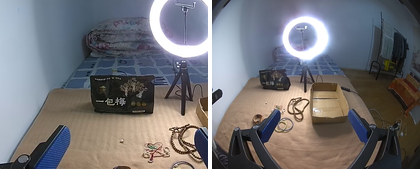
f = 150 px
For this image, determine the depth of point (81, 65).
1182 millimeters.
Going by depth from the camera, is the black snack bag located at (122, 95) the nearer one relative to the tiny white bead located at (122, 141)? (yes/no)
No.
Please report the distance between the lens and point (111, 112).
Roughly 569 millimeters.
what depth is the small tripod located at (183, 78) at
About 502 millimeters.
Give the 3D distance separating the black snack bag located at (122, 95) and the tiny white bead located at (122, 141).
roughly 175 millimeters
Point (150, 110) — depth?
Looks like 533 millimeters.
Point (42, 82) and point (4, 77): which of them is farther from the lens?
Probably point (42, 82).
